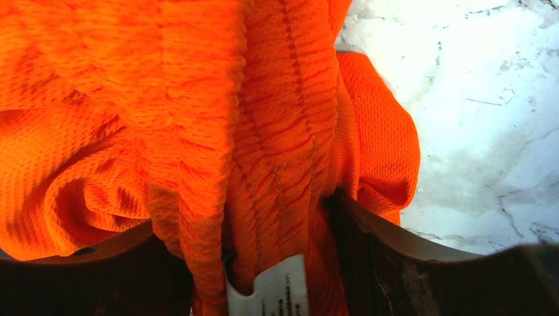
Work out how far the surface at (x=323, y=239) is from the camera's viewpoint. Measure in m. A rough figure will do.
0.11 meters
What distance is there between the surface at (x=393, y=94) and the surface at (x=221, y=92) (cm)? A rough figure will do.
9 centimeters
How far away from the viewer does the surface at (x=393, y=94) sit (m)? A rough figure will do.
0.13 meters
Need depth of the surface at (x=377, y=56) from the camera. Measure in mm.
120 millimeters
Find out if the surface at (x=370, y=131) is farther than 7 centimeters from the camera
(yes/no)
yes
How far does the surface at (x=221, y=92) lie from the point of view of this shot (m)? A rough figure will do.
0.07 meters
